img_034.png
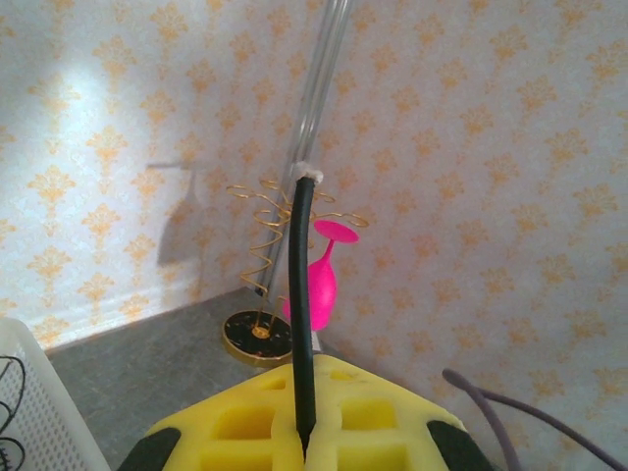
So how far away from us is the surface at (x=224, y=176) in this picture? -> about 76.5 centimetres
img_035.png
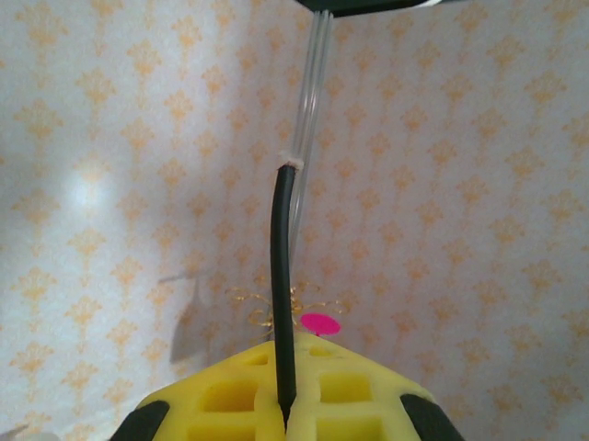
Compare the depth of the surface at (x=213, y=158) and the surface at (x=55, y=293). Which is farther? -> the surface at (x=213, y=158)
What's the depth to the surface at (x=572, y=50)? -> about 57.5 centimetres
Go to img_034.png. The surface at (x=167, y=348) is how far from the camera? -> about 70.2 centimetres
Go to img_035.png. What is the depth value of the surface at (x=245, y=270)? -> about 89.1 centimetres
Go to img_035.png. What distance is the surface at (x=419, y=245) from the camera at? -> about 75.5 centimetres
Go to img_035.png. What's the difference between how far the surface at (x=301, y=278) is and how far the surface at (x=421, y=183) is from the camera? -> about 20.7 centimetres
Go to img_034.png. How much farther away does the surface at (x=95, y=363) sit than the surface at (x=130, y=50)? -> about 9.7 centimetres
